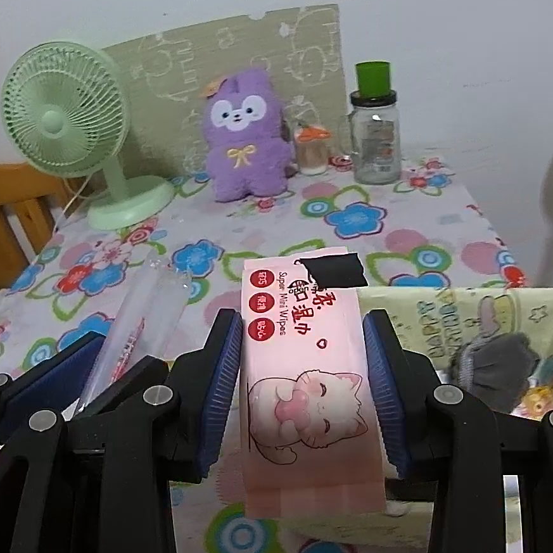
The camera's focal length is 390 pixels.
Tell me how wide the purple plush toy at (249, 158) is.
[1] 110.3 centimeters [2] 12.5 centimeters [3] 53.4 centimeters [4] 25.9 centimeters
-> [2]
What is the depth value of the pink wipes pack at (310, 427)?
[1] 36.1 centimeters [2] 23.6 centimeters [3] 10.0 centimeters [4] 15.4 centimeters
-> [3]
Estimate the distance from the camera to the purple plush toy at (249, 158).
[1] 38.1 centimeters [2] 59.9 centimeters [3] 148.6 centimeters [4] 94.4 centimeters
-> [2]
